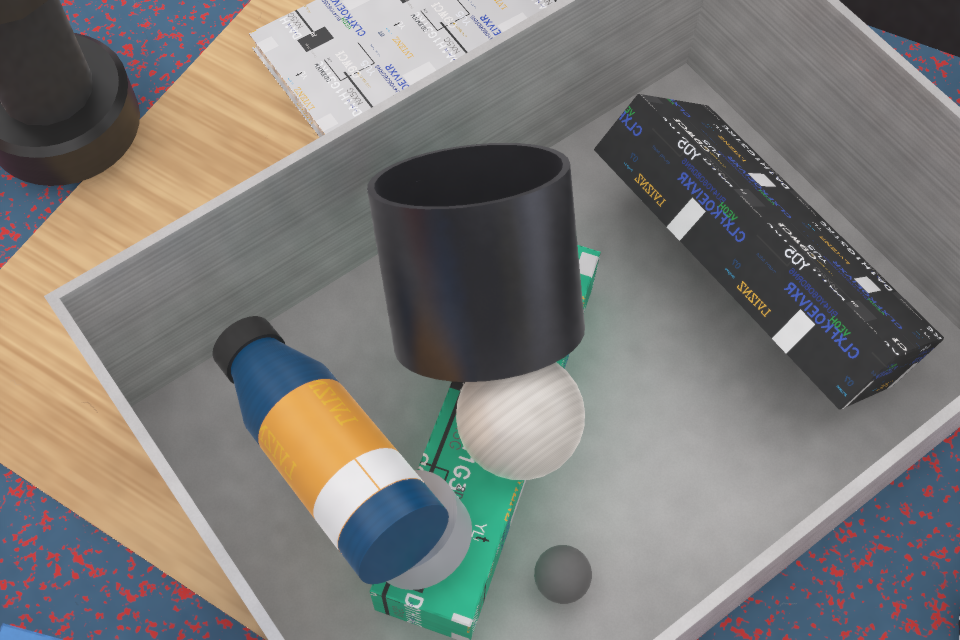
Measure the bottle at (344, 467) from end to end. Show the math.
Real size ≈ 13.5 cm
Edge pixels: (233, 323), (417, 562)
Size in the image = sqrt((417 - 233)^2 + (562 - 323)^2) = 302 px
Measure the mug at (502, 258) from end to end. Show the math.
Real size ≈ 8.3 cm
Edge pixels: (382, 279), (577, 246)
Size in the image = sqrt((577 - 382)^2 + (279 - 246)^2) = 198 px
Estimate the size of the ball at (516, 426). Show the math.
Real size ≈ 5.5 cm
Edge pixels: (461, 439), (584, 411)
Size in the image = sqrt((584 - 461)^2 + (439 - 411)^2) = 126 px
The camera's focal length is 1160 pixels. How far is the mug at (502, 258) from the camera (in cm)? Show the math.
Depth = focal length * real size / size in the image = 1160 * 8.3 / 198 = 48.6 cm
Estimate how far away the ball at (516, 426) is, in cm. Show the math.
Depth = focal length * real size / size in the image = 1160 * 5.5 / 126 = 50.6 cm
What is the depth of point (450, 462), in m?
0.53
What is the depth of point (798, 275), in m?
0.53
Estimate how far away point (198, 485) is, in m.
0.56
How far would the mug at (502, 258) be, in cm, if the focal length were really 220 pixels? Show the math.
Depth = focal length * real size / size in the image = 220 * 8.3 / 198 = 9.2 cm
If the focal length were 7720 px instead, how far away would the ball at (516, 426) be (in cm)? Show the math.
Depth = focal length * real size / size in the image = 7720 * 5.5 / 126 = 337.0 cm
